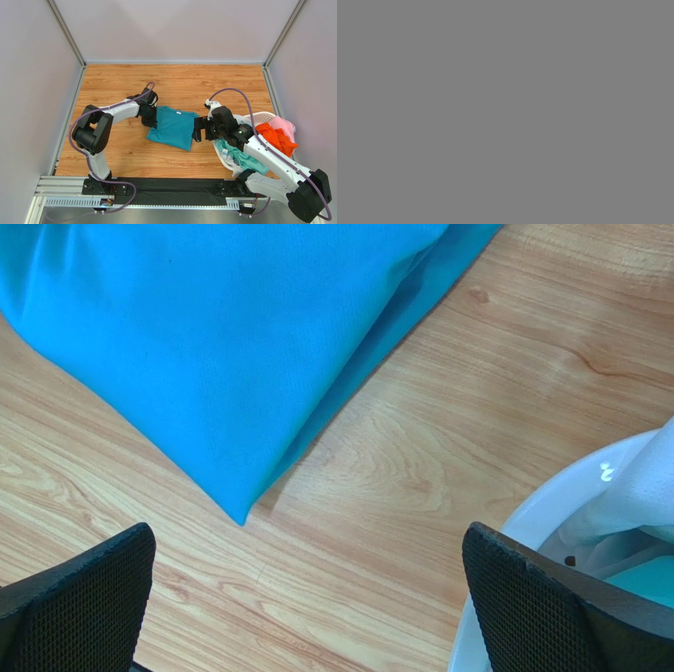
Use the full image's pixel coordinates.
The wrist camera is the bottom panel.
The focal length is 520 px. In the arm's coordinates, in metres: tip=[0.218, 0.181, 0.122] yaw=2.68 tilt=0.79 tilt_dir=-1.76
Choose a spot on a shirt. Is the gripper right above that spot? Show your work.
Shirt: at (216, 302)
Where the gripper would land: (374, 474)
Gap right in the image ≈ -0.078 m
Gap up in the image ≈ 0.085 m
Image right, in the arm's axes = (cos(yaw), sin(yaw)) = (cos(2.68), sin(2.68)) = (-0.895, 0.445)
Image up, in the arm's axes = (-sin(yaw), cos(yaw)) = (-0.445, -0.895)
Move = gap right * image right + gap up * image up = -0.078 * (-0.895, 0.445) + 0.085 * (-0.445, -0.895) = (0.032, -0.111) m
New position = tip + move = (0.218, 0.181) + (0.032, -0.111) = (0.250, 0.070) m
Distance to move = sqrt(0.032^2 + (-0.111)^2) = 0.116 m
Lined up (within 0.02 m)? 0.116 >= 0.02, so no
